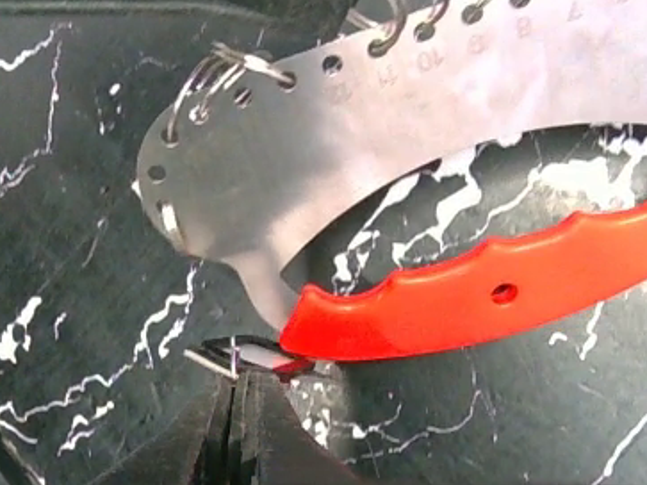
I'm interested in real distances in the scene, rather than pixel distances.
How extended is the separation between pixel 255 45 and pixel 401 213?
0.069m

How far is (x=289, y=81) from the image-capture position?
0.507ft

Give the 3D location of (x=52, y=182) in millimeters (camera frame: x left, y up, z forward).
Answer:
(91, 20, 232)

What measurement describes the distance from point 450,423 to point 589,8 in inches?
4.33

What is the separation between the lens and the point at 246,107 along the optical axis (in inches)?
6.12

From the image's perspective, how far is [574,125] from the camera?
0.194 m

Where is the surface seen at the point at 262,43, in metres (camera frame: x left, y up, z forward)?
(0.019, 0.060, 0.217)

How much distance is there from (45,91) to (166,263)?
0.073 meters

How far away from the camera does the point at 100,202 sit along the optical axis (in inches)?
8.94

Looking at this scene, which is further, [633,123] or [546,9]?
[633,123]

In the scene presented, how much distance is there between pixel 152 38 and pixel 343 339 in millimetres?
116

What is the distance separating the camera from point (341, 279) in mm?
206

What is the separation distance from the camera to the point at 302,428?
10.4 cm

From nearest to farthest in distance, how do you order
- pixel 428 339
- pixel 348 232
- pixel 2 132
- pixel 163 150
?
pixel 163 150 → pixel 428 339 → pixel 348 232 → pixel 2 132

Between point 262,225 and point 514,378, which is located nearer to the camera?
point 262,225

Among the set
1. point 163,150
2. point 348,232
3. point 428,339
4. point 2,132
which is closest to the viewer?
point 163,150

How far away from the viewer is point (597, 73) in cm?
16.6

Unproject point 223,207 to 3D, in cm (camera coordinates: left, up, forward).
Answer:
(2.4, 0.8, 16.6)

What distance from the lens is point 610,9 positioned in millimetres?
159

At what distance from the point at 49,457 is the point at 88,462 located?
0.050ft

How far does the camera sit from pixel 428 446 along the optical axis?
0.198 metres

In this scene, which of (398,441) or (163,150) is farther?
(398,441)

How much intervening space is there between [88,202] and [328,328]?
9.9 cm
